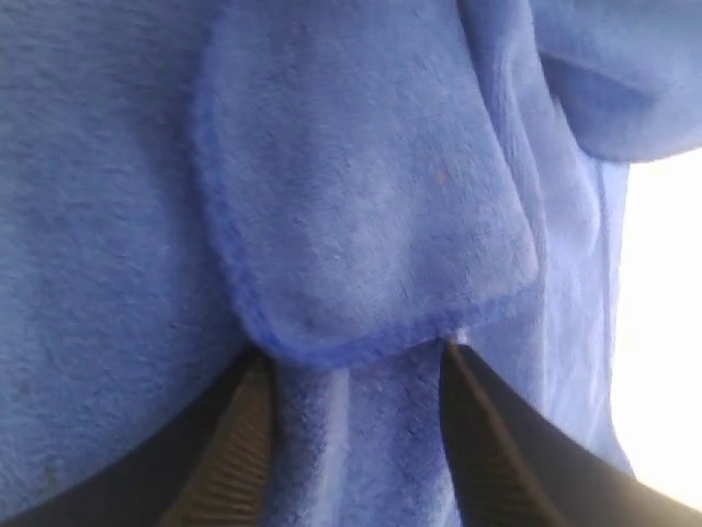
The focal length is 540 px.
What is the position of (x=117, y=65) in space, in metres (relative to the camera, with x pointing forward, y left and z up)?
(0.092, 0.039, 0.029)

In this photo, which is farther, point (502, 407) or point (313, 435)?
point (313, 435)

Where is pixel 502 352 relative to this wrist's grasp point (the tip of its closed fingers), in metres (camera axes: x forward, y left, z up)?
(0.034, -0.042, 0.000)

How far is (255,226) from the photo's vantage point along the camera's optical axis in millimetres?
105

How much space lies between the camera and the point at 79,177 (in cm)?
9.0

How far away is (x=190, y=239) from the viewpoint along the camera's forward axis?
10.2 centimetres

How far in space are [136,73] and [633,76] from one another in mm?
137

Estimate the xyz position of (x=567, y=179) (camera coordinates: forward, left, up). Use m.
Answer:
(0.181, -0.073, 0.020)

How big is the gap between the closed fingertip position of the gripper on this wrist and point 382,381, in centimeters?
1.0

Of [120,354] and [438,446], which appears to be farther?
[438,446]

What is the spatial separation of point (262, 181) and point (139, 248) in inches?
1.01

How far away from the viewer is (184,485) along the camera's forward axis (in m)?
0.068

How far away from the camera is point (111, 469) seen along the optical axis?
0.072 metres

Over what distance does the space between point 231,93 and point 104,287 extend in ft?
0.137

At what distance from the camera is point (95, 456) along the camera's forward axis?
0.093 m

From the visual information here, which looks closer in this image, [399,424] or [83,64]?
[83,64]

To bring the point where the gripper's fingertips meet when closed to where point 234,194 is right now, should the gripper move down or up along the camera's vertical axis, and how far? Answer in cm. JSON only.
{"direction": "up", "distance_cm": 4.0}

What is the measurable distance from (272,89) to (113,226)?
0.039 meters

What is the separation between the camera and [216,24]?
0.331 ft

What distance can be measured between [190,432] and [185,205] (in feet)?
0.134

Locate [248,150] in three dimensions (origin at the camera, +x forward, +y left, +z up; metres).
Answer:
(0.104, 0.019, 0.017)

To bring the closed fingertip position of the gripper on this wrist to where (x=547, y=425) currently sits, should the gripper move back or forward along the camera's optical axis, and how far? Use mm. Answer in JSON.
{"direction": "back", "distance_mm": 36}

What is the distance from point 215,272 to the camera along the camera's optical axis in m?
0.105

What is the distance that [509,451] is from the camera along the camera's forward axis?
7.6 cm
